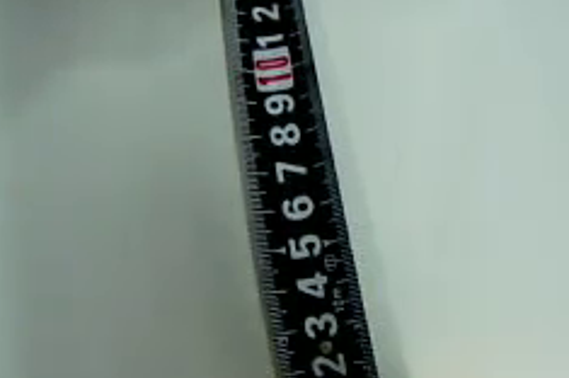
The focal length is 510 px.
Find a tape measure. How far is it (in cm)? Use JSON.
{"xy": [308, 282], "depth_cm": 11.9}
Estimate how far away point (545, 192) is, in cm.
14.0
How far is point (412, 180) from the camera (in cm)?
14.3
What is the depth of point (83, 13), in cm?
16.6
